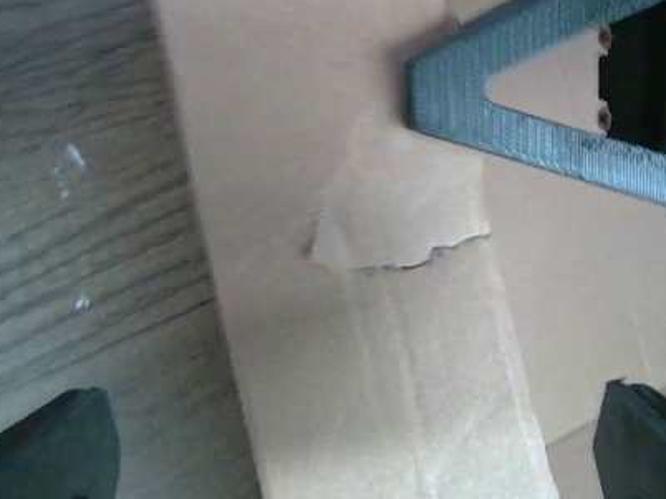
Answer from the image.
**Does reaching the box located at (436, 304) mean moving the hand left or right?**
right

**how much further does the gripper need to advance to be level with the box located at (436, 304)**
4.2 cm

